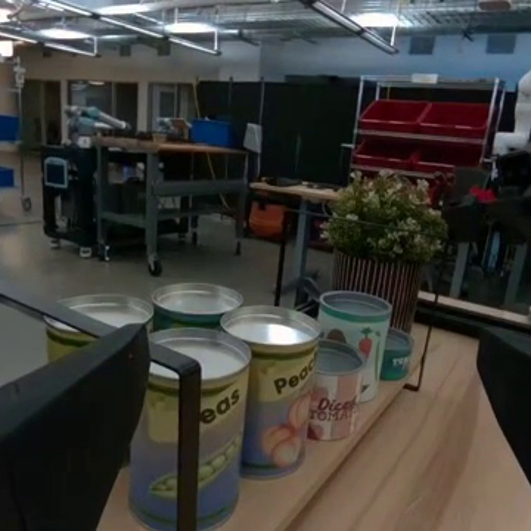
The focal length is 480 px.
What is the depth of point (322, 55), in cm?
455.9
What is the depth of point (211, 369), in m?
0.261
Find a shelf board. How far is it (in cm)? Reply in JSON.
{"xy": [273, 499], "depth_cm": 30.5}
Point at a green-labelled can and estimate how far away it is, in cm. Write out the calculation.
Pixel: (192, 304)
Opposite edges: (154, 307), (241, 304)
Span in the image = sqrt((241 - 154)^2 + (307 - 304)^2) = 87 px
True span ≈ 6.3 cm
Distance = focal length * true span / span in the image = 480 * 6.3 / 87 = 34.8 cm
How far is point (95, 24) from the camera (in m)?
4.659
